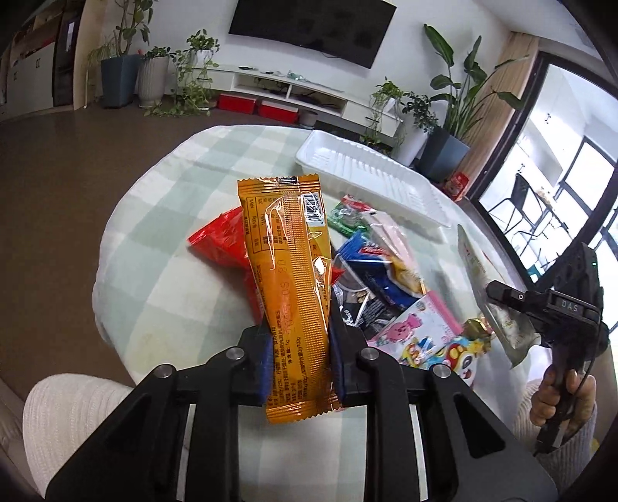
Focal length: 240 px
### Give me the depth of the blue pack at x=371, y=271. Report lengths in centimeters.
The camera is 21.8 centimeters from the blue pack at x=371, y=271.

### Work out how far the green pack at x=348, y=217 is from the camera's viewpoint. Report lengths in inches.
11.6 inches, roughly.

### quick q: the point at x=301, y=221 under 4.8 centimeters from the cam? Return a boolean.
False

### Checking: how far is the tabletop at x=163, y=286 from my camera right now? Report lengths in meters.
Estimated at 0.164 meters.

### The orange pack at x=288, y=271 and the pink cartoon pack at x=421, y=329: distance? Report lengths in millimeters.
Around 136 millimeters, point to point.

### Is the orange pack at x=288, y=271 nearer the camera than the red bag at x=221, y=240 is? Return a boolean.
True

